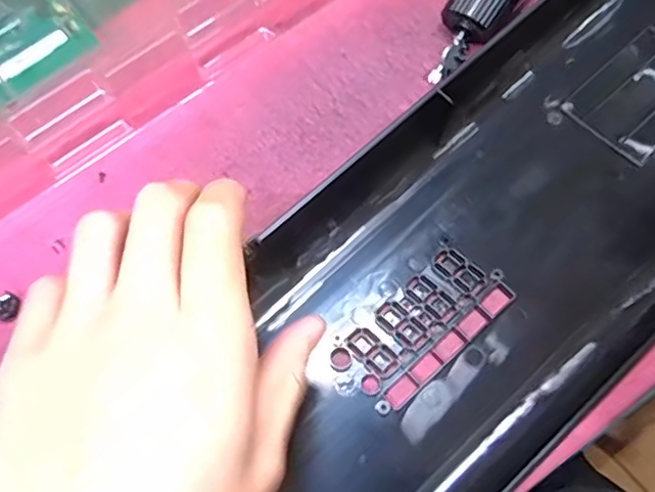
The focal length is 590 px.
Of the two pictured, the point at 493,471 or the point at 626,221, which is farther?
the point at 626,221

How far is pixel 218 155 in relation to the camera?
1.046ft

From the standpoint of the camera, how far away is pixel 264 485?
0.551 ft

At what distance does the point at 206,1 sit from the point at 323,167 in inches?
5.26

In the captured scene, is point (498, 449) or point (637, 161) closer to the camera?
point (498, 449)

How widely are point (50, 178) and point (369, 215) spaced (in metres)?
0.172

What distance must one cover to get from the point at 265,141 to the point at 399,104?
77 mm

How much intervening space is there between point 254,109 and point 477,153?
4.79 inches

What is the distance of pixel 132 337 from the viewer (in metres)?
0.160

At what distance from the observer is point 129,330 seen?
160 millimetres

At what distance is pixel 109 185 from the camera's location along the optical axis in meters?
0.310

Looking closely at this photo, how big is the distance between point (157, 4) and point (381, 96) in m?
0.147

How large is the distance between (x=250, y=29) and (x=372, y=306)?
0.182 m

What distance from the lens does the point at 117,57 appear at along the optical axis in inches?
13.41

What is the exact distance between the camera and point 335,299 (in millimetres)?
288

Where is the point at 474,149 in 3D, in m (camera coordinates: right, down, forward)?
(0.075, -0.050, 0.321)

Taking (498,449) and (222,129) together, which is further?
(222,129)

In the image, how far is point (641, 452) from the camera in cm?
66.4

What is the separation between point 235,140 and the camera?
323 millimetres

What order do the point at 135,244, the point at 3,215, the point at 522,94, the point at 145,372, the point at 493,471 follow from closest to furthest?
the point at 145,372 → the point at 135,244 → the point at 493,471 → the point at 3,215 → the point at 522,94

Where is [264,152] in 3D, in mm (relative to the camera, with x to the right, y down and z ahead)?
(-35, -51, 321)

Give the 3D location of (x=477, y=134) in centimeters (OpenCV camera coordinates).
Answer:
(7.8, -5.8, 32.4)

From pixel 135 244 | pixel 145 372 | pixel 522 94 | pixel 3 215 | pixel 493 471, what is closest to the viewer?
pixel 145 372
